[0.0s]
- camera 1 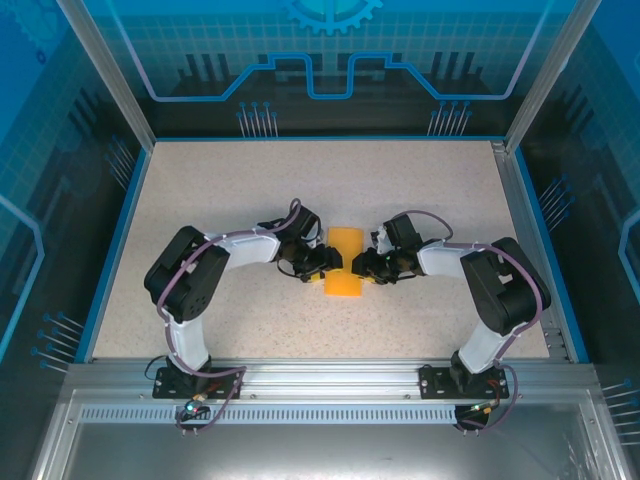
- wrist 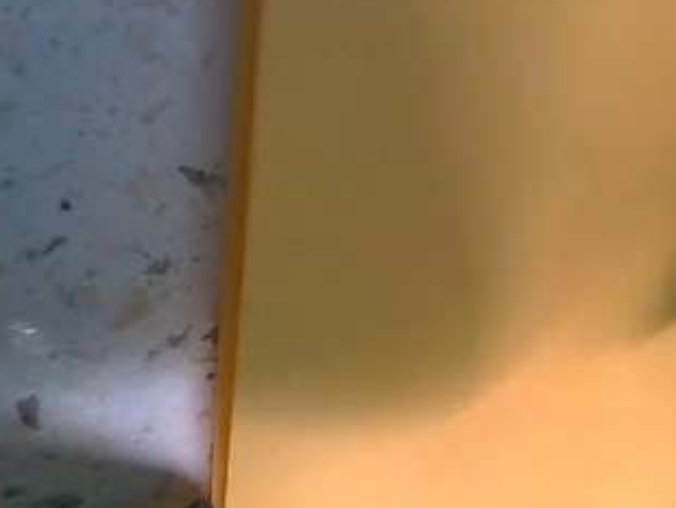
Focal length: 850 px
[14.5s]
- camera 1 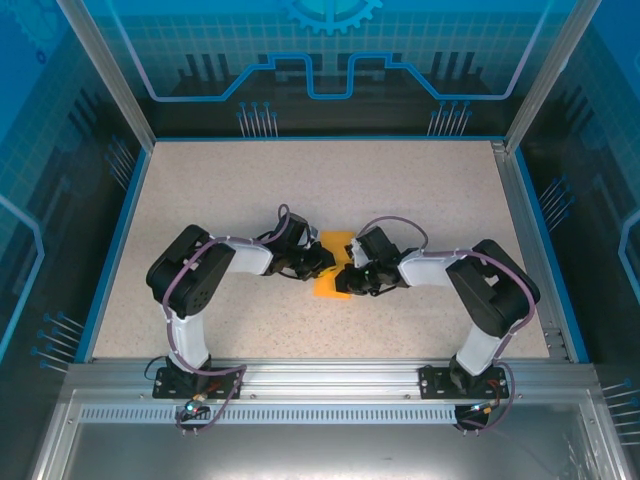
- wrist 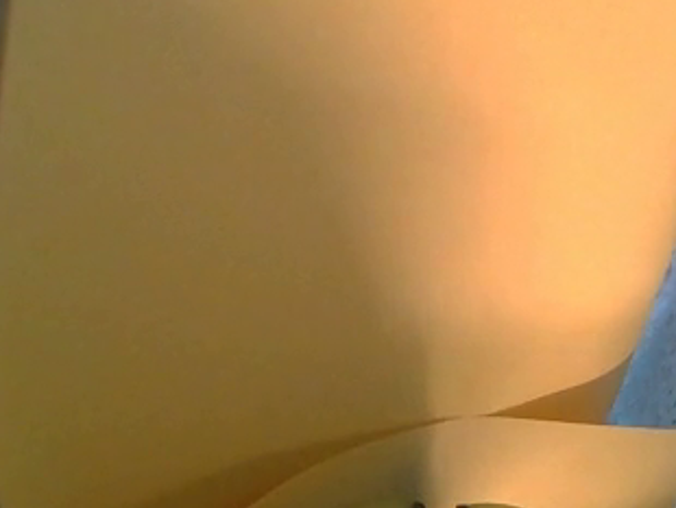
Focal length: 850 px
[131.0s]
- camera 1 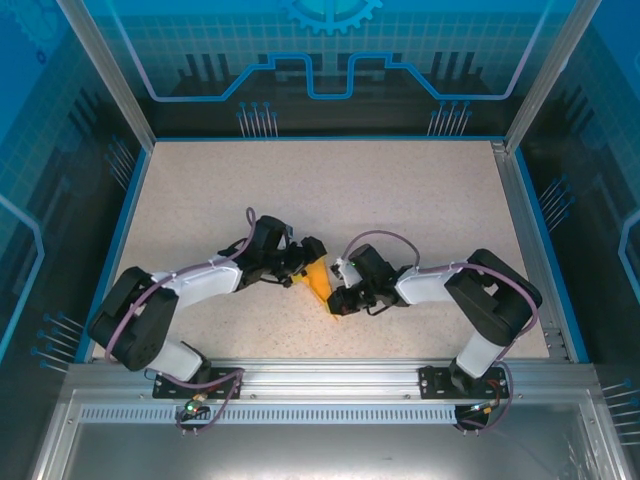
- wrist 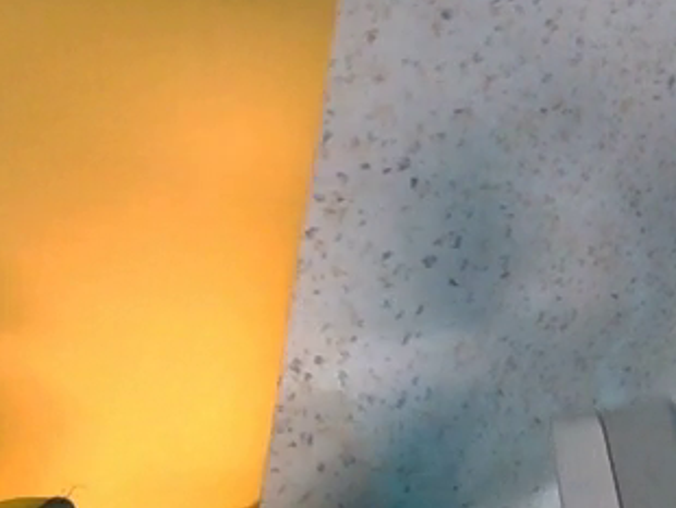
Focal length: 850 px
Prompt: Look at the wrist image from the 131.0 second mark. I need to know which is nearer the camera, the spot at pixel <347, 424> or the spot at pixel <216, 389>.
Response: The spot at pixel <216, 389>

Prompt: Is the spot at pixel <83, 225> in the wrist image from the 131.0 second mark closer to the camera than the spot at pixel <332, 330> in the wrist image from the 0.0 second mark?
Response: Nope

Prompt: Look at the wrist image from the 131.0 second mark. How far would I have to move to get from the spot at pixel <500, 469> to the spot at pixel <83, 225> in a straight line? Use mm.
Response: 159 mm

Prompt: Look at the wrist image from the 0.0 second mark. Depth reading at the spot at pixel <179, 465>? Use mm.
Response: 90 mm

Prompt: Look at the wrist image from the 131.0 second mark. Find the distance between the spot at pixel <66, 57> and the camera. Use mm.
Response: 120 mm

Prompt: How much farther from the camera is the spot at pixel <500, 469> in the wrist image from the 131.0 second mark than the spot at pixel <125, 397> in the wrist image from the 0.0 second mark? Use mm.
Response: 162 mm

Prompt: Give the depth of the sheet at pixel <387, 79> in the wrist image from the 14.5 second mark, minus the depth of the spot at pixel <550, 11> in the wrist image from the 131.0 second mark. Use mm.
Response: -126 mm

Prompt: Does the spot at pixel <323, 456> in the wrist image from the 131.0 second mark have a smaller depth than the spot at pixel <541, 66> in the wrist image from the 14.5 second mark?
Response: Nope

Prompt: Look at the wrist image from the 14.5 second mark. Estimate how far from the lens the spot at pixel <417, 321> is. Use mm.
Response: 85 mm

